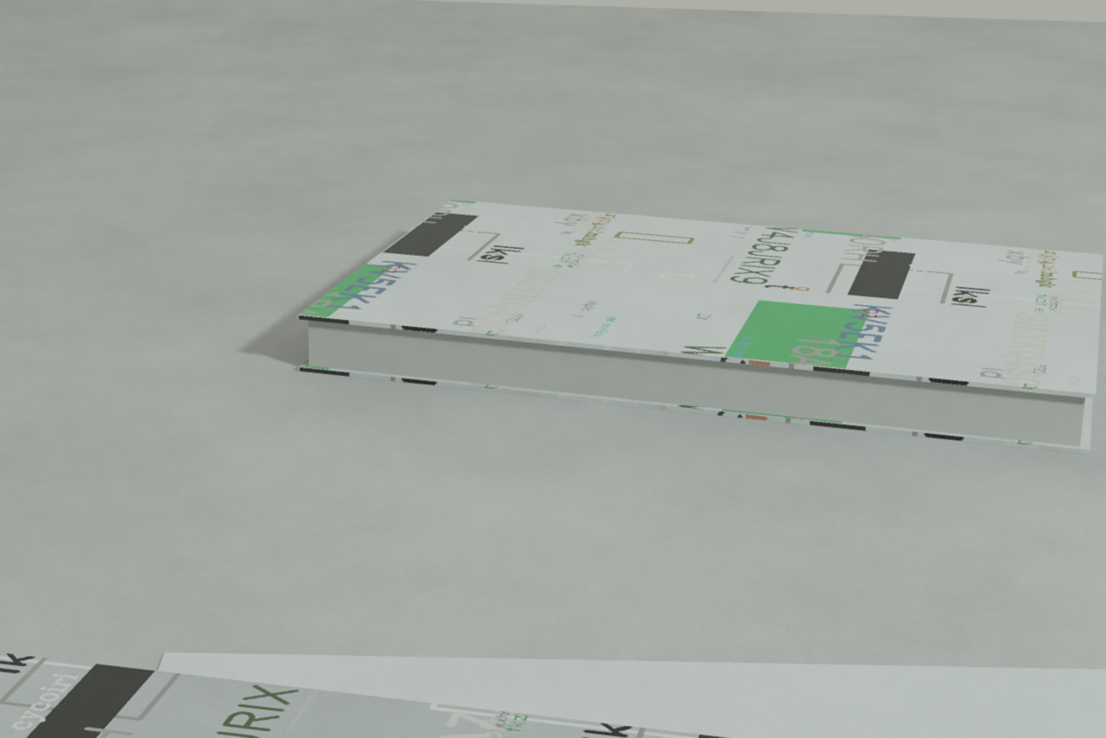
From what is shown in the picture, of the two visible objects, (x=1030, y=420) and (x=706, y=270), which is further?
(x=706, y=270)

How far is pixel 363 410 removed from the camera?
1.484 feet

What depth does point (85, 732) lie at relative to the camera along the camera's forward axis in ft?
1.022

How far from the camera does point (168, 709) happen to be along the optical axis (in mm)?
319

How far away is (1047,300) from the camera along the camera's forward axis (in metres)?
0.499

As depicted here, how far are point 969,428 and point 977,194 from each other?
0.757 ft

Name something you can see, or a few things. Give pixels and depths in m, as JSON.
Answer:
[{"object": "book", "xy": [728, 322], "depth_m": 0.475}]

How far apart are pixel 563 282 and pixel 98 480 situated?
136mm

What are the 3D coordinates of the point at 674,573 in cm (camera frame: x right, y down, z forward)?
(2.1, 3.6, 37.4)

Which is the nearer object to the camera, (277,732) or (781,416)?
(277,732)

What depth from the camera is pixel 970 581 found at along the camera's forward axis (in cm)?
37.4

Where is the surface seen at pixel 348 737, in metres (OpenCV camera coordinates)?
(-0.030, 0.053, 0.312)

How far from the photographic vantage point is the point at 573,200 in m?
0.638

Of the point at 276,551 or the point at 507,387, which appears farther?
the point at 507,387

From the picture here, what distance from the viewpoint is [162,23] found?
3.070 ft

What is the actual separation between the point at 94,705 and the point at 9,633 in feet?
0.105

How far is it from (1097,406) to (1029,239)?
0.485 ft

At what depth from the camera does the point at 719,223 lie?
0.562m
